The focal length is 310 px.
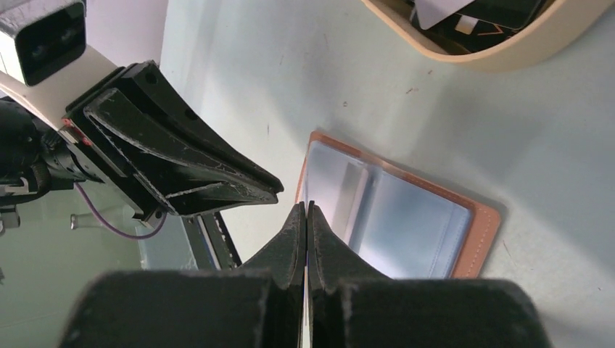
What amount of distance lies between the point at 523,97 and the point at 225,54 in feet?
1.196

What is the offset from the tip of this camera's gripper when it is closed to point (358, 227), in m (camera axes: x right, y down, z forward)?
(0.035, 0.020, 0.066)

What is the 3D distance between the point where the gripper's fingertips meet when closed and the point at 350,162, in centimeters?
8.0

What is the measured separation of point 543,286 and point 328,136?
167 millimetres

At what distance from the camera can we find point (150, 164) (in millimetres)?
208

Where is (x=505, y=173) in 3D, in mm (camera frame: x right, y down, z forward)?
(96, 0, 152)

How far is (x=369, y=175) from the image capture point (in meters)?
0.209

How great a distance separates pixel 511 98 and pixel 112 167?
0.779 ft

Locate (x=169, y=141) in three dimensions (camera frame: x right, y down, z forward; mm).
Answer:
(-89, -21, 196)

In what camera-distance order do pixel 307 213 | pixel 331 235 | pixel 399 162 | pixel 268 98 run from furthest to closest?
1. pixel 268 98
2. pixel 399 162
3. pixel 307 213
4. pixel 331 235

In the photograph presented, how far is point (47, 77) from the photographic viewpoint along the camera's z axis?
17.8cm

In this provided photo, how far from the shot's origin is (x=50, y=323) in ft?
4.690

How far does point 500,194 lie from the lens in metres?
0.154

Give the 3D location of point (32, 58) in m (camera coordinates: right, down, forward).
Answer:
(-0.143, -0.059, 0.159)

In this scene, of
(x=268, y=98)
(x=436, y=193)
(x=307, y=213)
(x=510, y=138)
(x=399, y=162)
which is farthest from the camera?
(x=268, y=98)

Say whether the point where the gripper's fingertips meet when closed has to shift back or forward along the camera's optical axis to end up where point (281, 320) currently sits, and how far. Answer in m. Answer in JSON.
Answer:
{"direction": "back", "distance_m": 0.105}

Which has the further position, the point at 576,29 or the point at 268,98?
the point at 268,98

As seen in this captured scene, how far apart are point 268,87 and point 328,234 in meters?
0.256

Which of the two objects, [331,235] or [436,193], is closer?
[331,235]

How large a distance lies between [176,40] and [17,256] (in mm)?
1094

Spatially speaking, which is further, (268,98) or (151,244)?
(151,244)

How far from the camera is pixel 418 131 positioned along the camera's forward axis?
189 millimetres

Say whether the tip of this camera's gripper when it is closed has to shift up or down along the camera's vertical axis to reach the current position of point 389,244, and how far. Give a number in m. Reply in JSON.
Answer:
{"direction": "down", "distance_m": 0.027}

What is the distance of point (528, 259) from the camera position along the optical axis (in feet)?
0.476

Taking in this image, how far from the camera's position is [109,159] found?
193 mm

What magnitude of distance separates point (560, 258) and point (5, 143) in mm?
319

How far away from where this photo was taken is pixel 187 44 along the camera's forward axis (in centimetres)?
54.0
